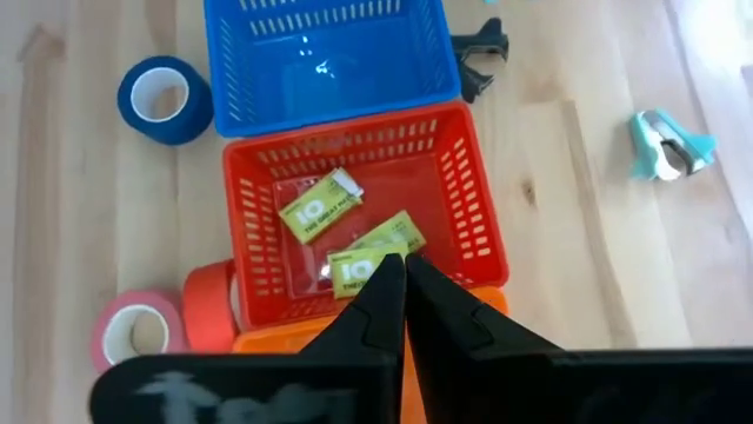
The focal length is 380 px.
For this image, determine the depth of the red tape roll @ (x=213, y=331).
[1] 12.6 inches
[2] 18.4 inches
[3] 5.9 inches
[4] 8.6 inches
4
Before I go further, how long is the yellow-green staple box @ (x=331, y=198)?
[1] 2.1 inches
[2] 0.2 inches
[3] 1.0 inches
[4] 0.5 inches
1
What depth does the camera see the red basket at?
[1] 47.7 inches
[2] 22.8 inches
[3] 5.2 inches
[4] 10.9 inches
4
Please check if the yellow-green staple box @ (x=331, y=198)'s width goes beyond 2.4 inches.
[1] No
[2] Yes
1
